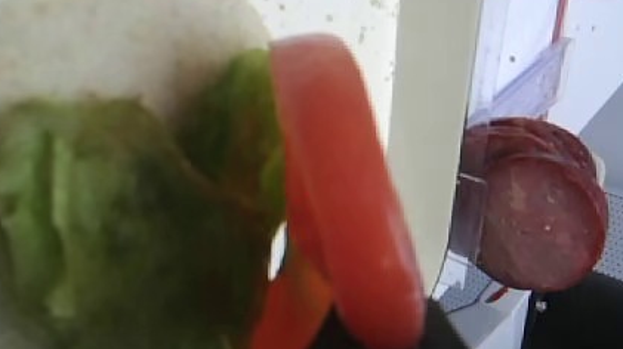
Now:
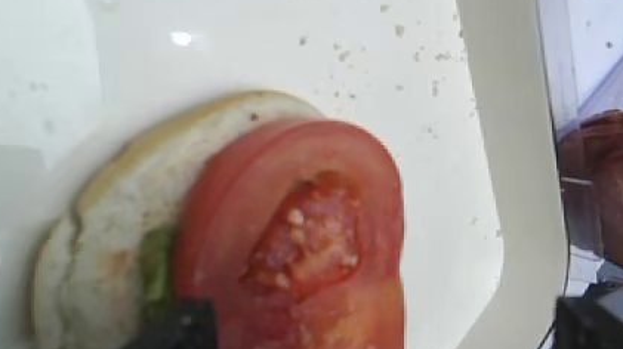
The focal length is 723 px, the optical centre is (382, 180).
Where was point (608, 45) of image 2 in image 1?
[512, 59]
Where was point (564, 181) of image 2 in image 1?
[460, 174]
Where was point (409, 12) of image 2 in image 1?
out of view
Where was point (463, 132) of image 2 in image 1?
[376, 95]
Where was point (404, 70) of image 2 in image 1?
[339, 0]
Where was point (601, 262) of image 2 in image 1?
[472, 270]
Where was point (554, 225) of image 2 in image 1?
[440, 218]
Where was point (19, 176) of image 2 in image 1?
out of view
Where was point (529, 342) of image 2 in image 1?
hidden
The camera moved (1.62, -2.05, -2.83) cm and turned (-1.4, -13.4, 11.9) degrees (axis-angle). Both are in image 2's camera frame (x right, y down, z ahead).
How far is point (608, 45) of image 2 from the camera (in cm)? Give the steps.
Same point in image 1: (512, 59)
Lens distortion: small
Corrected for the turn = (512, 59) rotated by (1.4, 13.4, -11.9) degrees = (665, -13)
Disparity in y = -13 − 45 = -58 px
Pixels from centre = -13 − 180 = -193 px
Depth = (focal length × move down − pixels from centre × move ahead) ÷ disparity = (723 × (-2.05) − (-193) × (-2.83)) ÷ (-58) = (-1482.15 − 546.19) ÷ (-58) = -2028.34 ÷ (-58) = 35.0 cm
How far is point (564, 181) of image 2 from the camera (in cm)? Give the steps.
Same point in image 1: (460, 174)
Lens distortion: small
Corrected for the turn = (460, 174) rotated by (1.4, 13.4, -11.9) degrees = (633, 120)
Disparity in x = 633 − 564 = 69 px
Pixels from centre = 633 − 382 = 251 px
Depth = (focal length × move right − pixels from centre × move ahead) ÷ disparity = (723 × 1.62 − 251 × (-2.83)) ÷ 69 = (1171.26 − (-710.33)) ÷ 69 = 1881.59 ÷ 69 = 27.3 cm
